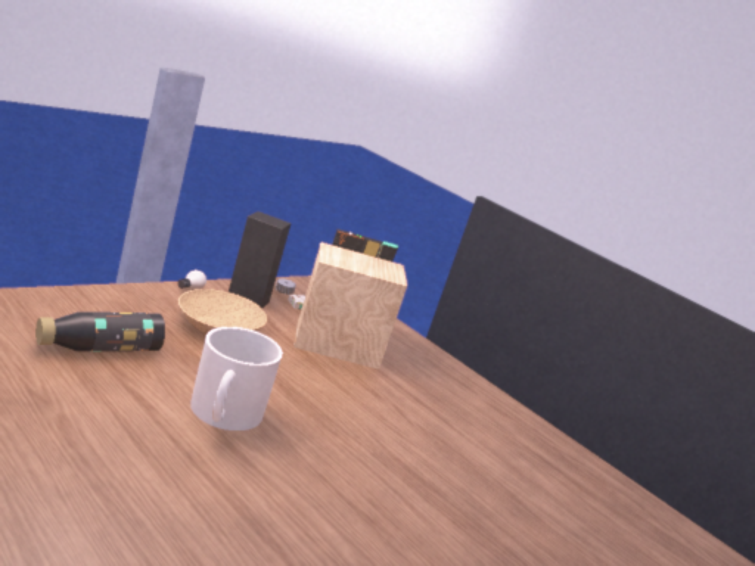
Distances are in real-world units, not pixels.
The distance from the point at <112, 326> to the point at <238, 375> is 18.0 centimeters.
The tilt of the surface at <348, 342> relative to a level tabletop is 90 deg.
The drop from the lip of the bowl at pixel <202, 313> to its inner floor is 2.7 centimeters.
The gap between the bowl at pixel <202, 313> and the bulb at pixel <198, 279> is 4.5 centimeters.
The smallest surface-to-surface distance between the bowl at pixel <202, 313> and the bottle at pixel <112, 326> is 4.9 centimeters.
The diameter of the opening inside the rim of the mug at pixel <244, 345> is 7.8 centimeters.
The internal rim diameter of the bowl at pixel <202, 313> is 11.5 centimeters.
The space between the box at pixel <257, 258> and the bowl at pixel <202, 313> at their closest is 4.4 centimeters.
